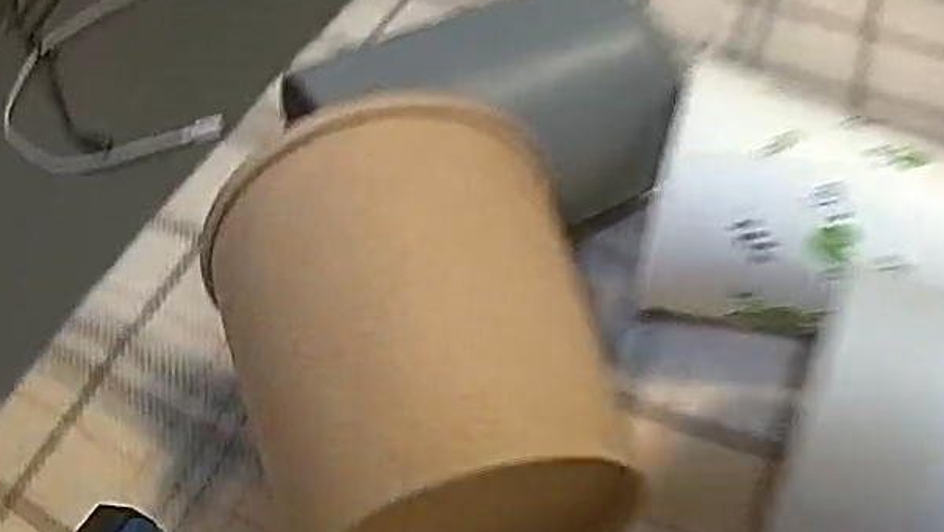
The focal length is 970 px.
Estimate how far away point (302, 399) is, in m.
0.175
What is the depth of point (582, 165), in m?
0.260
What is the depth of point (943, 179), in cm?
22.9
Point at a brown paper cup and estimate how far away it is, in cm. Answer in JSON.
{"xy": [389, 273], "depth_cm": 18.1}
